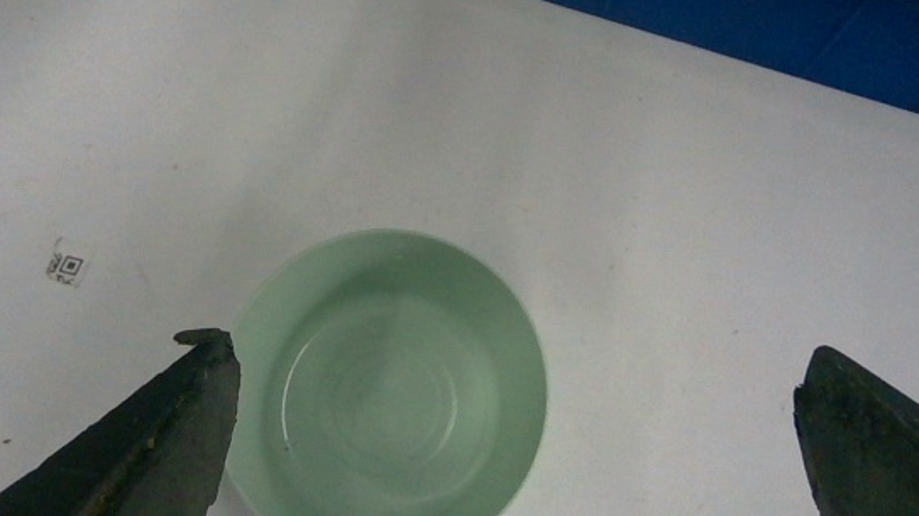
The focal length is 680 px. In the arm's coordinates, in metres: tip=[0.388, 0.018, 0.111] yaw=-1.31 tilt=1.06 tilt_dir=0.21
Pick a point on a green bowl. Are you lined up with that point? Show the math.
Green bowl: pixel (391, 411)
Going straight down, the gripper lands at: (435, 508)
Gap right in the image: about -0.019 m
Gap up in the image: about 0.037 m
Image right, in the arm's axes = (cos(yaw), sin(yaw)) = (cos(-1.31), sin(-1.31)) = (0.258, -0.966)
Image up, in the arm's axes = (-sin(yaw), cos(yaw)) = (0.966, 0.258)
Move = gap right * image right + gap up * image up = -0.019 * (0.258, -0.966) + 0.037 * (0.966, 0.258) = (0.031, 0.028) m
New position = tip + move = (0.388, 0.018) + (0.031, 0.028) = (0.419, 0.046) m
Length of the move = sqrt(0.031^2 + 0.028^2) = 0.042 m
Lined up (within 0.02 m)? 0.042 >= 0.02, so no
